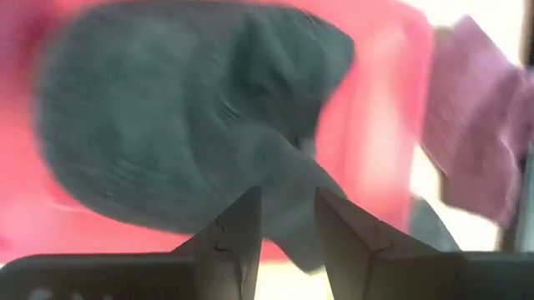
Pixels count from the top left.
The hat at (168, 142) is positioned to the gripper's left.
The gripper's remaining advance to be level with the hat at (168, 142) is 78 mm.
